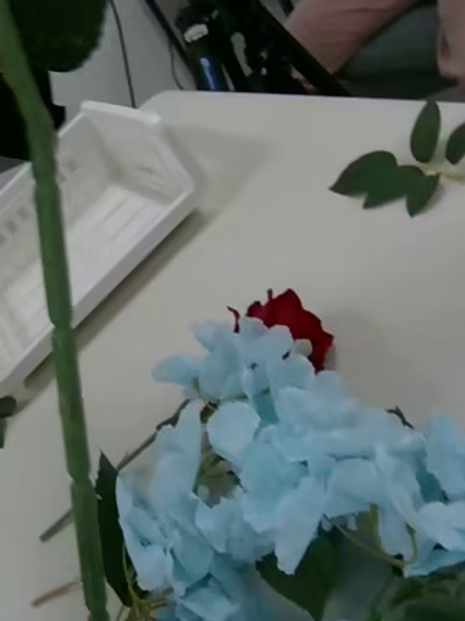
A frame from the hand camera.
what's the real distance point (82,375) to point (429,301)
Approx. 15 inches
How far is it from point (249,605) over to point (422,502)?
Approx. 6 inches
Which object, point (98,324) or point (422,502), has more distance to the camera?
Point (98,324)
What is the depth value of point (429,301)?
Approx. 17 inches
